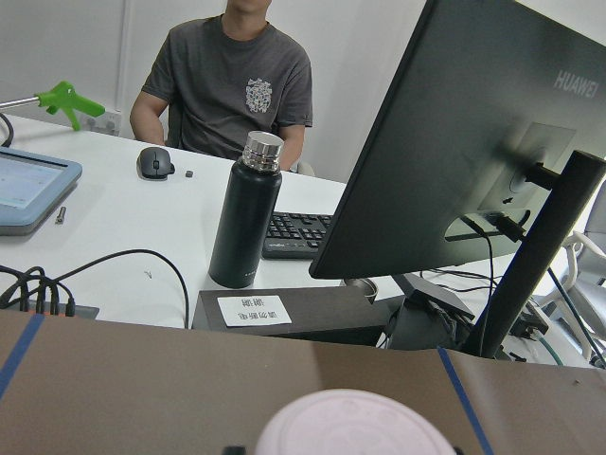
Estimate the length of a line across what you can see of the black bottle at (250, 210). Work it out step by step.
Real span ≈ 6.6 cm
Endpoints: (223, 204), (270, 215)
Span in the image = √((270 − 223)² + (215 − 204)²) = 48 px
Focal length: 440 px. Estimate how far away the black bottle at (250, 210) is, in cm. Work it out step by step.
Distance from the camera = focal length × real span / span in the image = 440 × 6.6 / 48 = 60.5 cm
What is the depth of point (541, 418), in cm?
44.1
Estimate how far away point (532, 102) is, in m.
0.47
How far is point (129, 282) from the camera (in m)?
0.60
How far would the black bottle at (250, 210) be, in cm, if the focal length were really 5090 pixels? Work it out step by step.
Distance from the camera = focal length × real span / span in the image = 5090 × 6.6 / 48 = 699.9 cm
